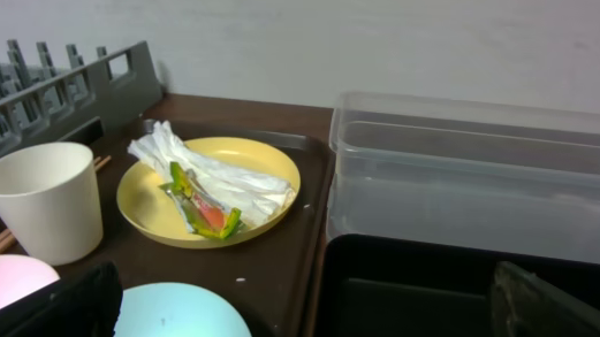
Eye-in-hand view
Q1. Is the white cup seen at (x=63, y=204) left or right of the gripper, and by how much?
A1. From here, 17.8 centimetres left.

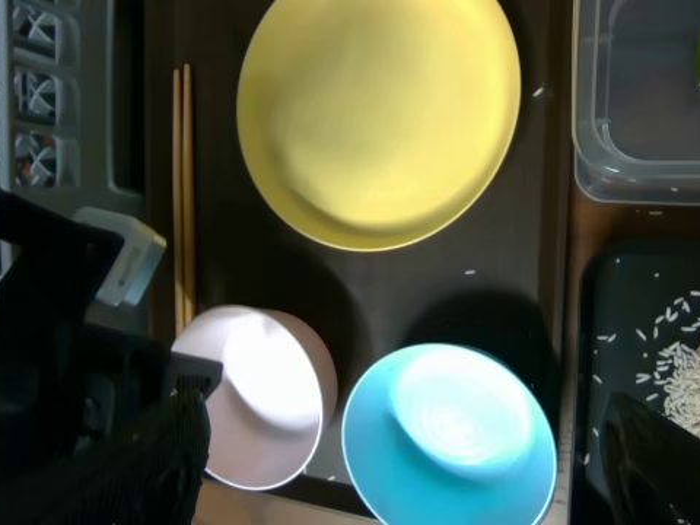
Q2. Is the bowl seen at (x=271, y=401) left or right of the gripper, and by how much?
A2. From here, 9.3 centimetres left.

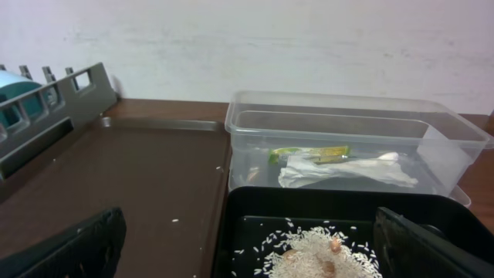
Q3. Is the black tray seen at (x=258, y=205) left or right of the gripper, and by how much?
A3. From here, 1.5 centimetres right.

